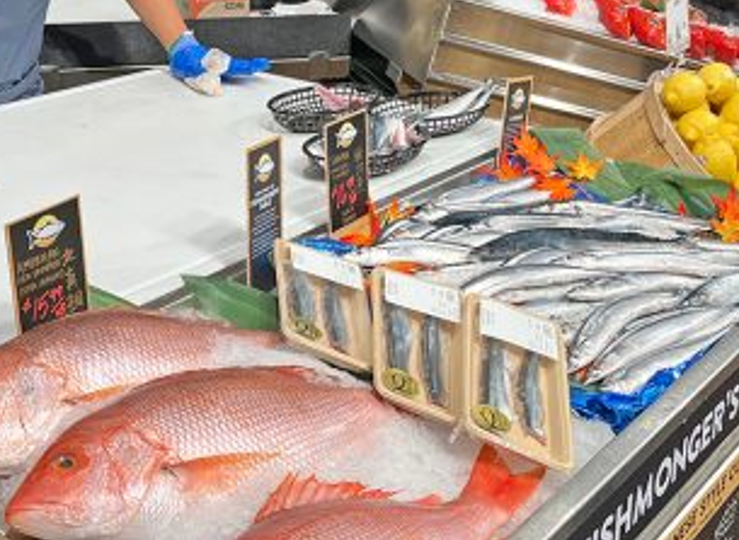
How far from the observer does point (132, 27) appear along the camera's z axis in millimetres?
3608

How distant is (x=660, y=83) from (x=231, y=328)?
1.95 meters

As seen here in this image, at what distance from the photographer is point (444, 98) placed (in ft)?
8.13

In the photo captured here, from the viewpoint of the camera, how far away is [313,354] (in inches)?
58.1

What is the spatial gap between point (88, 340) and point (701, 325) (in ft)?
2.71

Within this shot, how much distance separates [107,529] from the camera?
1084mm

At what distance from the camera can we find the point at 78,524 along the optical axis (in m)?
1.07

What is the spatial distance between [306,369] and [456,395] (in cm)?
18

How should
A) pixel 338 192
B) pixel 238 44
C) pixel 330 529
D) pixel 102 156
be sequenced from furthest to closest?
pixel 238 44 > pixel 102 156 > pixel 338 192 > pixel 330 529

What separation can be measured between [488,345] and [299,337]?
27 cm

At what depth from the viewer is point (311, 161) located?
2200 millimetres

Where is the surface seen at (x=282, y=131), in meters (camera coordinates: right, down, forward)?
(-0.18, -0.28, 2.39)

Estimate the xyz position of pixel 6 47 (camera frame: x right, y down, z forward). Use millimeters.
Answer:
(-791, -483, 2511)

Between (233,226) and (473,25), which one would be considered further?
(473,25)

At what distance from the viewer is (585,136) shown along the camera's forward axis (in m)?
2.52

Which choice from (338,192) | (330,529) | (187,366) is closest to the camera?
(330,529)

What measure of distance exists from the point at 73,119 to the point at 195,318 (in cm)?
107

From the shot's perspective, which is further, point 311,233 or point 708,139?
point 708,139

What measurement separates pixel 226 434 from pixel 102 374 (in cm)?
17

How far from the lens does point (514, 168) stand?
7.02 feet

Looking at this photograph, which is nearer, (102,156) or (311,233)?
(311,233)

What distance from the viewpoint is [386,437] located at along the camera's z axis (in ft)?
4.48

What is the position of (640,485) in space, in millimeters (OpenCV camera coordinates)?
(314, 248, 1447)
